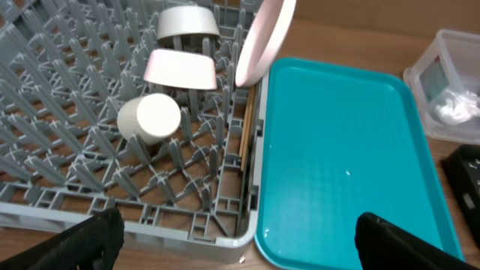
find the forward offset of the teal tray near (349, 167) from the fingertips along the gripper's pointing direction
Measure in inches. Close to 11.0 inches.
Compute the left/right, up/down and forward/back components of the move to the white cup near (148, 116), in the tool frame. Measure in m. Using the gripper's own axes, the move from the fingertips to the white cup near (148, 116) is 0.113 metres to the left, 0.039 metres down and 0.211 metres forward.
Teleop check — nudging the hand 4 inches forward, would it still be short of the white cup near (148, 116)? Yes
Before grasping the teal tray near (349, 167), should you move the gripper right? Yes
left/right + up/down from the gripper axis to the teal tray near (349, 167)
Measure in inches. Aligning the claw with the teal tray near (349, 167) in the gripper frame takes 7.3 inches to the right and 6.3 inches down.
